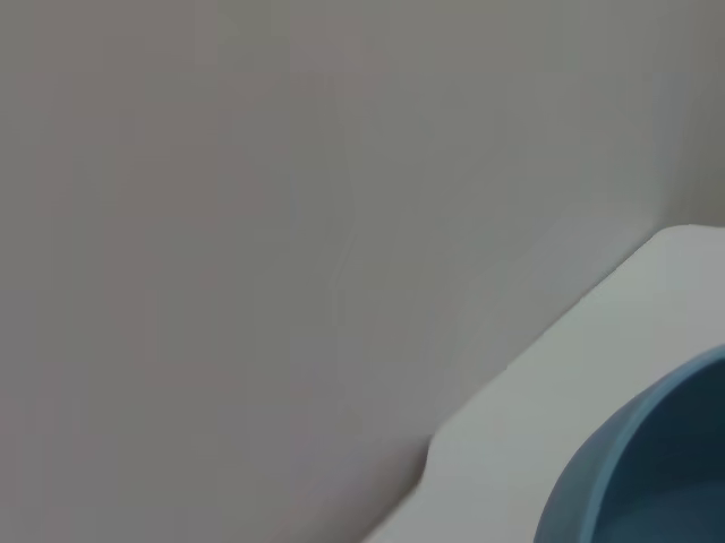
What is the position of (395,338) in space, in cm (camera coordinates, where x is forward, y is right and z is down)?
(42.9, 2.6, 4.0)

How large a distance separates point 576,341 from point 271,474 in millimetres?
291

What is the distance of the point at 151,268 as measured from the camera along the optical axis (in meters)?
0.30

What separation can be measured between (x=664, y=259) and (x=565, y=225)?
16.4cm

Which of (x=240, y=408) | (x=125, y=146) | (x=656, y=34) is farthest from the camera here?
(x=656, y=34)

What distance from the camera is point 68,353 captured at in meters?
0.29

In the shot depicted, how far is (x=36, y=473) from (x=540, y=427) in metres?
0.32

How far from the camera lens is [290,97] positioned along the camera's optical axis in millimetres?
332

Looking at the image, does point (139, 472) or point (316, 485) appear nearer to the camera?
point (139, 472)

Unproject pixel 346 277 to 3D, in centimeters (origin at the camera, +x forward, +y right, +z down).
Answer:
(38.7, -0.5, 0.2)

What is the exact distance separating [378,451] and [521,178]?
211mm

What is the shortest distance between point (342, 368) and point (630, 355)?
0.808 ft

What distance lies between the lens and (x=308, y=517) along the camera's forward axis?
0.41 metres

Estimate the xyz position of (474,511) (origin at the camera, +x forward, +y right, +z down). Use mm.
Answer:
(416, 71, 142)

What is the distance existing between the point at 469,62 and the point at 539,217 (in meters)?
0.15

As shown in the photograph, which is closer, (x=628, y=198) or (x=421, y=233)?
(x=421, y=233)

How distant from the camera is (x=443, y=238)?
1.435ft

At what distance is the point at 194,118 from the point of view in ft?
0.99

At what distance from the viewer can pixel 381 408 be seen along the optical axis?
17.18 inches

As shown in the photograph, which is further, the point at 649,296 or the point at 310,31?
the point at 649,296

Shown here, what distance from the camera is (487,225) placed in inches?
18.43

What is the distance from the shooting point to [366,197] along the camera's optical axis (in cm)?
38.2

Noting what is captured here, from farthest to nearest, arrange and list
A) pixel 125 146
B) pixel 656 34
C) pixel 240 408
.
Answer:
pixel 656 34
pixel 240 408
pixel 125 146
